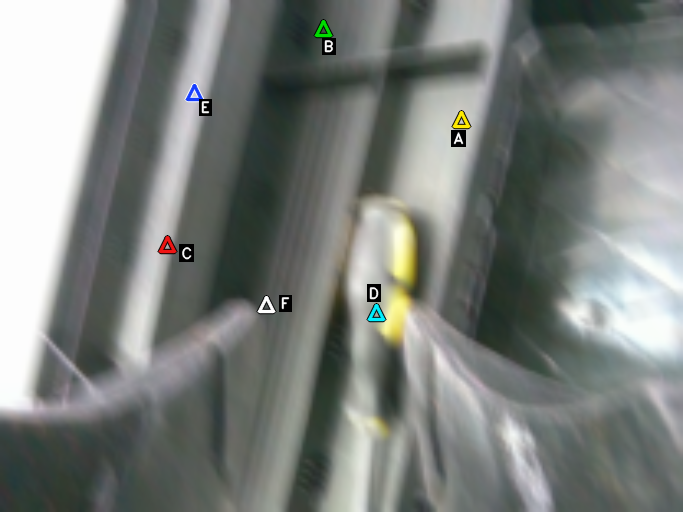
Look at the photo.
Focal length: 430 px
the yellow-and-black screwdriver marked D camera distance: 186 mm.
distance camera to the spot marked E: 251 mm.
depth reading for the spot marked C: 198 mm.
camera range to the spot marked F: 263 mm.
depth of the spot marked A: 200 mm.
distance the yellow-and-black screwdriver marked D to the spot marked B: 189 mm.
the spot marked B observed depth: 270 mm.
